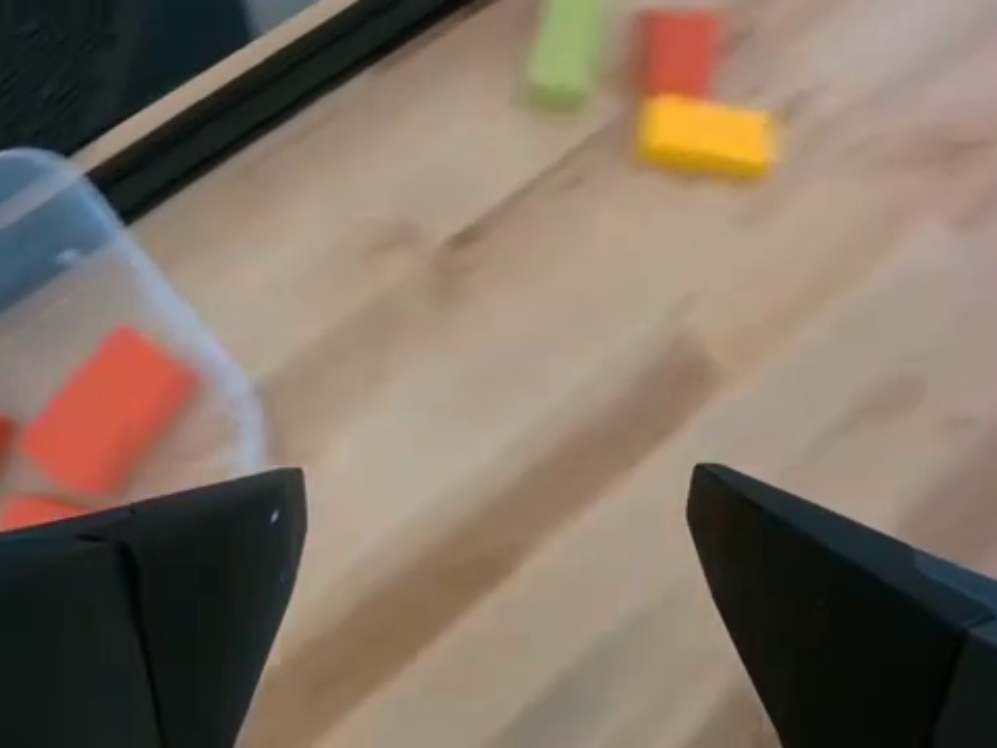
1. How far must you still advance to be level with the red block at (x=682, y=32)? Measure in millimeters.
About 263 mm along the axis.
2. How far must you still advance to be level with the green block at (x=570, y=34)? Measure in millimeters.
About 264 mm along the axis.
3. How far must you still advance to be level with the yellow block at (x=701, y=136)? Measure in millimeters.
About 239 mm along the axis.
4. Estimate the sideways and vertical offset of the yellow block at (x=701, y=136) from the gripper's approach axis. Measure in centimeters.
It's 11.3 cm right and 5.6 cm up.
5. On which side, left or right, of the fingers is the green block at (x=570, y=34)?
Right, that's it.
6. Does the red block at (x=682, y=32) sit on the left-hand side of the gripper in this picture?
No.
